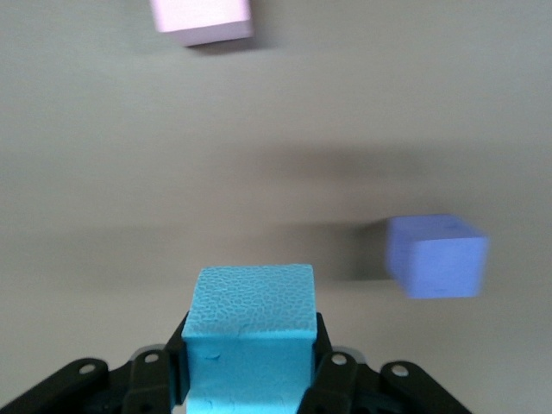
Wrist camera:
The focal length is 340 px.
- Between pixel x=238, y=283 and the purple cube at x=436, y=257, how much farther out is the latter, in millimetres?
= 128
